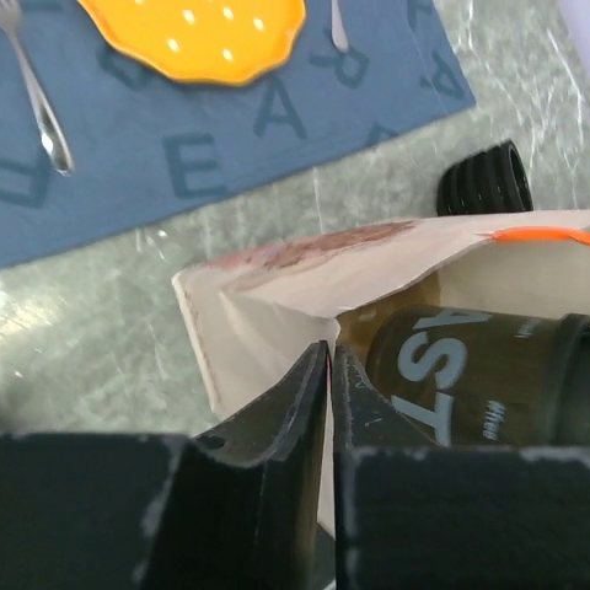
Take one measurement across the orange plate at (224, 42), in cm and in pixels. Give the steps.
Actual size ≈ 15.3 cm
Opposite edges: (108, 42), (294, 42)
Size in pixels = 294 − 108 = 186 px
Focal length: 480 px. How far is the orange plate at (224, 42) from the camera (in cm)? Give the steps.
Depth = focal length × actual size ÷ size in pixels = 480 × 15.3 ÷ 186 = 39.5 cm
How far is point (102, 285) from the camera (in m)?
0.364
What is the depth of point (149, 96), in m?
0.388
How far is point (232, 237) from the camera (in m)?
0.411
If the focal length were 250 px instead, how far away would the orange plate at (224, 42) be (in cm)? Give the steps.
Depth = focal length × actual size ÷ size in pixels = 250 × 15.3 ÷ 186 = 20.6 cm
